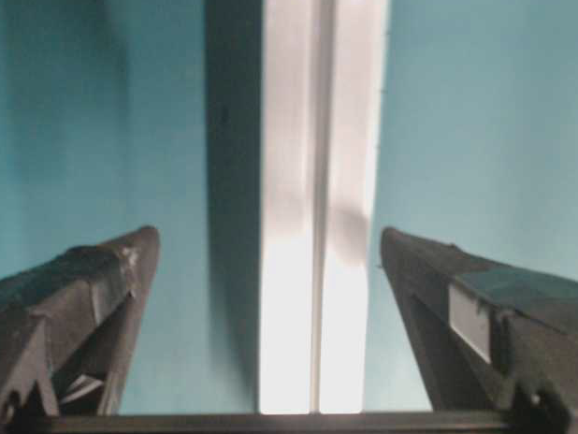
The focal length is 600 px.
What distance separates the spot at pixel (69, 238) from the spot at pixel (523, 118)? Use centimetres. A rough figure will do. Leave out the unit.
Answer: 17
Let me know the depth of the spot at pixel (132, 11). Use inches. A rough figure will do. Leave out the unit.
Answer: 8
